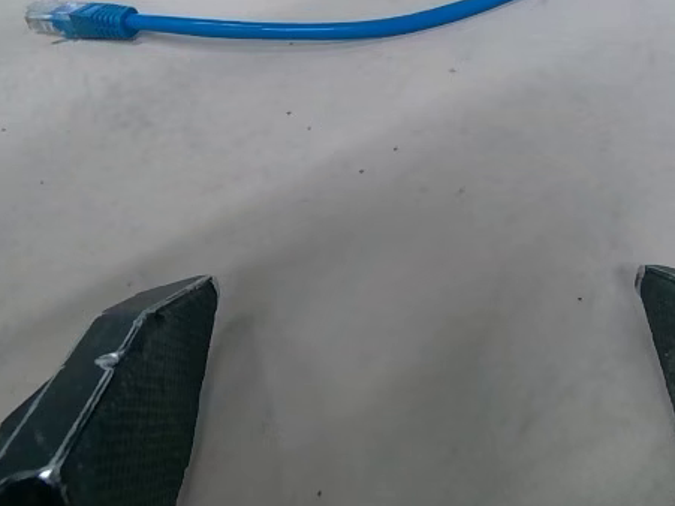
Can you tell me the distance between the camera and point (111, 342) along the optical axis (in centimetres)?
7.3

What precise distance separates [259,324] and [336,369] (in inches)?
0.68

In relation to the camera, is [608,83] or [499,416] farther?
[608,83]

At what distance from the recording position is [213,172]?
0.14m

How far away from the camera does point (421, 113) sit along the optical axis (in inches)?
5.75

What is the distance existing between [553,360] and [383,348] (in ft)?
0.09

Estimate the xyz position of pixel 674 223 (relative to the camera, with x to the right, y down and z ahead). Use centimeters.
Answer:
(6.7, -0.6, 11.4)

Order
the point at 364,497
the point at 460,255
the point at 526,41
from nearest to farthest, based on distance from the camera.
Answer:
the point at 364,497 → the point at 460,255 → the point at 526,41

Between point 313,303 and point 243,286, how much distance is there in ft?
0.05

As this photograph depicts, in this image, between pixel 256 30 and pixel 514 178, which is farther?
pixel 256 30

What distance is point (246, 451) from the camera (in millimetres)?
94

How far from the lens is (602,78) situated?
0.15m

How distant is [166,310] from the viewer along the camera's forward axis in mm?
83

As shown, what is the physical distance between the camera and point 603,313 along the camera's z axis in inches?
4.06

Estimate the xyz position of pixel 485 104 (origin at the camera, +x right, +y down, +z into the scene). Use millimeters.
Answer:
(37, -38, 146)

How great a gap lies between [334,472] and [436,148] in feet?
0.25

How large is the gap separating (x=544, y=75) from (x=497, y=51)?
0.02 metres

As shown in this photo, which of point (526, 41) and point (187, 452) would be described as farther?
point (526, 41)

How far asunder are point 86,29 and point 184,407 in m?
0.15

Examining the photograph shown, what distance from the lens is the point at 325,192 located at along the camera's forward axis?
13.1 cm

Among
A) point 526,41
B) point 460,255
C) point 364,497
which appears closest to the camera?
point 364,497

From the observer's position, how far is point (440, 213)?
0.12 meters

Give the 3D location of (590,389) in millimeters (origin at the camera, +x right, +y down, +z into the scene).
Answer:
(41, 22, 94)
